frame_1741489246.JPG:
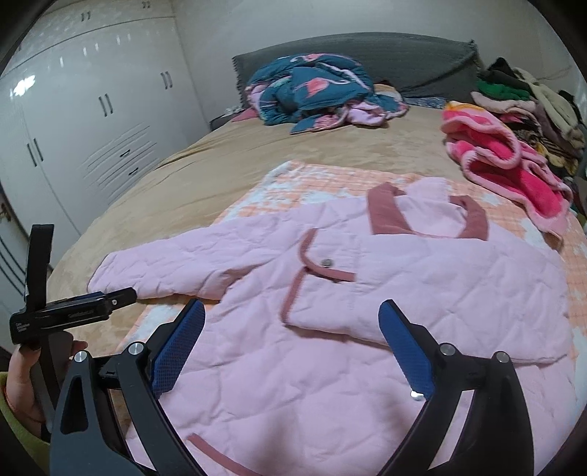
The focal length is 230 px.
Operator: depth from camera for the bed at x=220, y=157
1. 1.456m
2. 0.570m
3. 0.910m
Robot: 3
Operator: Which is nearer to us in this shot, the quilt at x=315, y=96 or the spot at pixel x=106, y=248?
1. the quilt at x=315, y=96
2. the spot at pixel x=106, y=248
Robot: 2
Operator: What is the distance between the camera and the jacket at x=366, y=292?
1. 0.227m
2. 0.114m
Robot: 1
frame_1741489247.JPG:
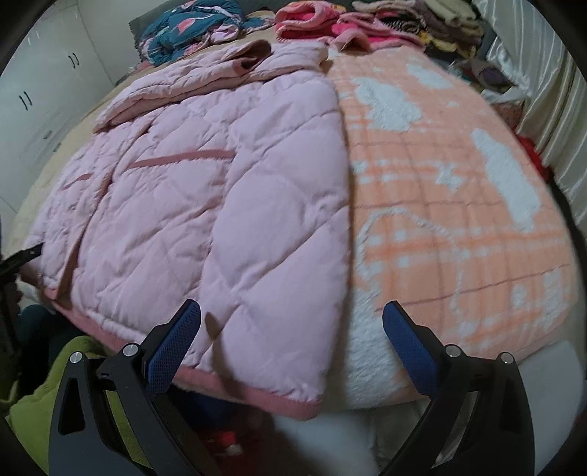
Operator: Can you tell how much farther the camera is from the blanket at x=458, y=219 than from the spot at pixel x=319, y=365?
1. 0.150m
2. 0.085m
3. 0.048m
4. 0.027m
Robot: 3
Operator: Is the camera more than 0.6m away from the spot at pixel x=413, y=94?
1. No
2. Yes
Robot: 1
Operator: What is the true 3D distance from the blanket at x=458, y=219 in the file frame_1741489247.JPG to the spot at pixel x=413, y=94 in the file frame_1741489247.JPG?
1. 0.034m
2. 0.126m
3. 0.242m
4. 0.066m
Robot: 3
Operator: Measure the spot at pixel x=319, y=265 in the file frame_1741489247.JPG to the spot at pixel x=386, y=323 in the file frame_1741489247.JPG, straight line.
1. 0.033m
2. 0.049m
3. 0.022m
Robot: 2
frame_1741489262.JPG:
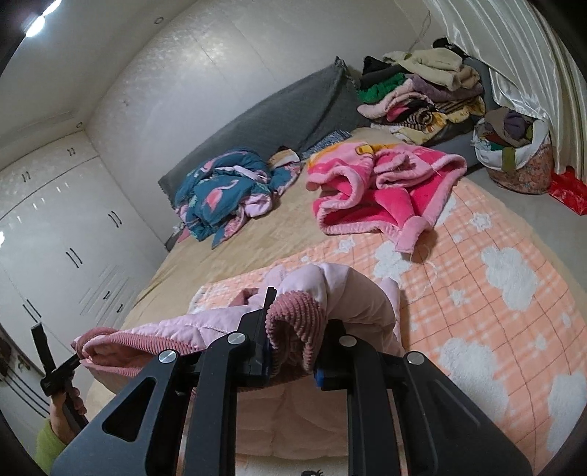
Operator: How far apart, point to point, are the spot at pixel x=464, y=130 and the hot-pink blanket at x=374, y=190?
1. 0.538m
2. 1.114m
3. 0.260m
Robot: 2
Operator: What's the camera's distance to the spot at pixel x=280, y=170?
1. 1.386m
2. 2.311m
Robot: 1
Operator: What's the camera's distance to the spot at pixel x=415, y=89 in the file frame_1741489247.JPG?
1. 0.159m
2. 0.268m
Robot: 2
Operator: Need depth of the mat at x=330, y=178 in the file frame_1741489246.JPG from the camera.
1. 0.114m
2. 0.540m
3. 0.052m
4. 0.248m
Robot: 2
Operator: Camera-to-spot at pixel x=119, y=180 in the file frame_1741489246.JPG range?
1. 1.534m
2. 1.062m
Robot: 1
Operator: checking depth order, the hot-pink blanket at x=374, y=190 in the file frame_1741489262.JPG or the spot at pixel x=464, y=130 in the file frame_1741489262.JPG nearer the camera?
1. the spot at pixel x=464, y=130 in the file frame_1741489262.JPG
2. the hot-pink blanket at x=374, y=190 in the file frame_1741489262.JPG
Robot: 2
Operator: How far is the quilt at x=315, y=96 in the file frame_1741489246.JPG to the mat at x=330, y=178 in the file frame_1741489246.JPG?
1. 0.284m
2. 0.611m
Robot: 2
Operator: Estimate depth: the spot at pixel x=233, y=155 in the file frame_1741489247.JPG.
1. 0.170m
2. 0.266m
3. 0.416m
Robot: 1
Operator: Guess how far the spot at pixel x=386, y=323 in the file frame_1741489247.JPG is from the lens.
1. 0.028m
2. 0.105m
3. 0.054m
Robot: 2
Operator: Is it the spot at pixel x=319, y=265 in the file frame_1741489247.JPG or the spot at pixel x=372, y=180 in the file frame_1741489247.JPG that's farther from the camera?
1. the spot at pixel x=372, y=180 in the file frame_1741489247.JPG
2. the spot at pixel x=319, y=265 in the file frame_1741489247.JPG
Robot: 1
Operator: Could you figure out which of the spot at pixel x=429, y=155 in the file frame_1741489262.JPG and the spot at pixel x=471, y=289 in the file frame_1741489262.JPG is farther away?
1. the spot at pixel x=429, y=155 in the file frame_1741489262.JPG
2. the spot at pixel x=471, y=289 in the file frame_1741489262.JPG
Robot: 1
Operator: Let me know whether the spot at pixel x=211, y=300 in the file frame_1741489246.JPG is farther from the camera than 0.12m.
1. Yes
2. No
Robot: 1
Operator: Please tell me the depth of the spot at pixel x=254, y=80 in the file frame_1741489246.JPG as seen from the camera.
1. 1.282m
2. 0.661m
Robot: 1
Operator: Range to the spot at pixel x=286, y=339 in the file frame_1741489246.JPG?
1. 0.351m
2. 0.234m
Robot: 2
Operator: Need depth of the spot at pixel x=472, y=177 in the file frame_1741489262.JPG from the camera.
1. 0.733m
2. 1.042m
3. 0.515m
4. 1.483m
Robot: 2
